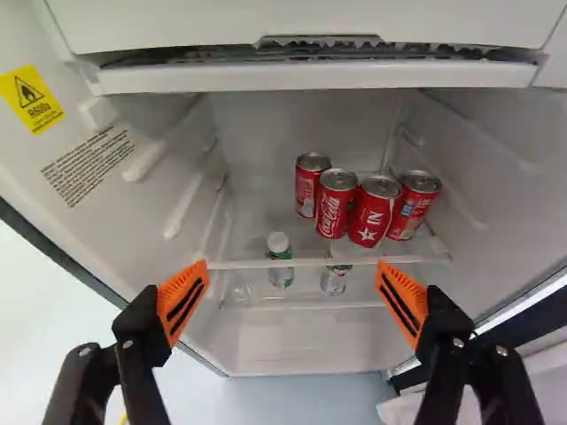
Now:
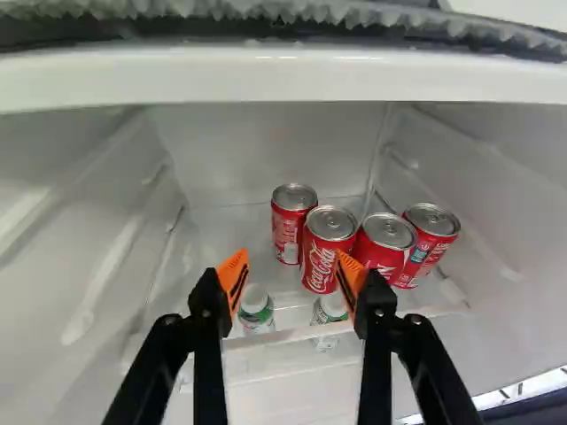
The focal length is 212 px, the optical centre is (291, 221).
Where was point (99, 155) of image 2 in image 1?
[182, 125]
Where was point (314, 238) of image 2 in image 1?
[324, 189]
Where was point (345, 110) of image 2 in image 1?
[363, 94]
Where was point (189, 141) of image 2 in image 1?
[235, 120]
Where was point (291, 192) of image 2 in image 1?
[311, 158]
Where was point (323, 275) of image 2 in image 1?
[331, 221]
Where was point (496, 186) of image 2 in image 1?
[474, 155]
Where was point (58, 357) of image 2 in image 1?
[162, 243]
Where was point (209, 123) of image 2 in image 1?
[251, 106]
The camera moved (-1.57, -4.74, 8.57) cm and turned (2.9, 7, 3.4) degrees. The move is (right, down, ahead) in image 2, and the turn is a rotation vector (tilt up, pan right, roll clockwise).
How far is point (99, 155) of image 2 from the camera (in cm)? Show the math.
Match in image 1: (182, 125)
Lens distortion: small
Corrected for the turn = (182, 125) rotated by (-2.9, -7, -3.4) degrees = (144, 139)
Shift in x = 144 - 99 = 45 px
Pixels from centre = 144 - 291 = -147 px
Depth = (focal length * move right - pixels from centre * move ahead) / shift = (212 * (-1.57) - (-147) * 8.57) / 45 = (-332.84 - (-1259.79)) / 45 = 926.95 / 45 = 20.6 cm
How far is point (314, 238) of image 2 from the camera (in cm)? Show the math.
Match in image 1: (324, 189)
Lens distortion: small
Corrected for the turn = (324, 189) rotated by (-2.9, -7, -3.4) degrees = (296, 199)
Shift in y = 199 - 238 = -39 px
Pixels from centre = 199 - 221 = -22 px
Depth = (focal length * move down - pixels from centre * move ahead) / shift = (212 * (-4.74) - (-22) * 8.57) / (-39) = (-1004.88 - (-188.54)) / (-39) = -816.34 / (-39) = 20.9 cm
